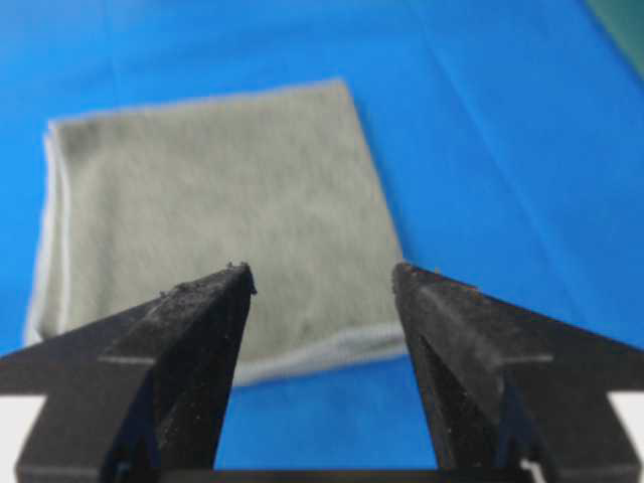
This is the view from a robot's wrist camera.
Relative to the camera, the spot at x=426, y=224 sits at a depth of 45.8 centimeters.
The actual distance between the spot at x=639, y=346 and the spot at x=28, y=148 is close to 46.3 centimeters.
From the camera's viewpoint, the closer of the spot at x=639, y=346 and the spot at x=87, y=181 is the spot at x=639, y=346.
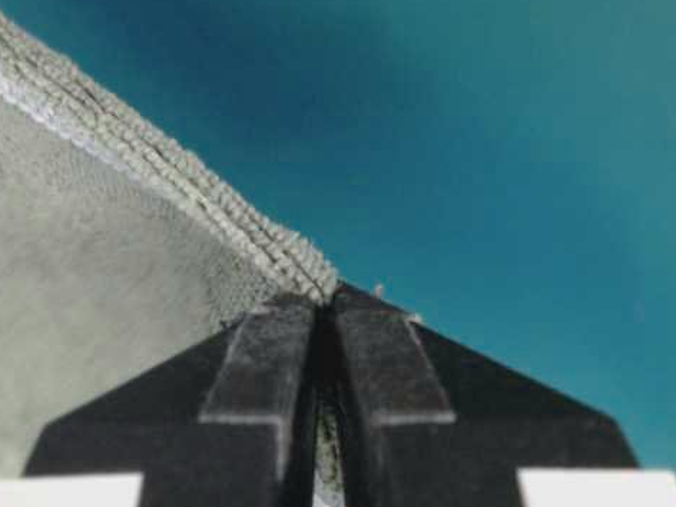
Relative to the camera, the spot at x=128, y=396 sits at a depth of 9.5 centimeters.
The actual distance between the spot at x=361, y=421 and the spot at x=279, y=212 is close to 41.0 centimeters.
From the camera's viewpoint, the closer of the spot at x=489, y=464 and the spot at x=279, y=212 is the spot at x=489, y=464.
